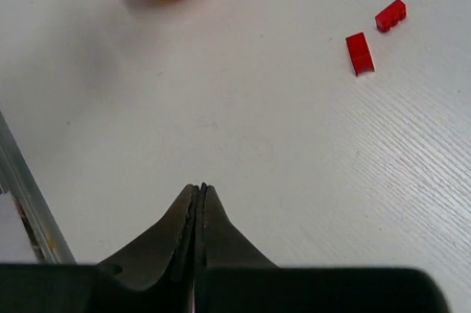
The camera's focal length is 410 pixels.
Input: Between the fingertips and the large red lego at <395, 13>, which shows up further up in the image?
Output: the large red lego at <395, 13>
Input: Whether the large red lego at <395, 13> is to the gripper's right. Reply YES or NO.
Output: YES
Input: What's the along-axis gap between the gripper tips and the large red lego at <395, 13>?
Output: ~22.4 centimeters
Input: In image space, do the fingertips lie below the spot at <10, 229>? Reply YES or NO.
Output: NO
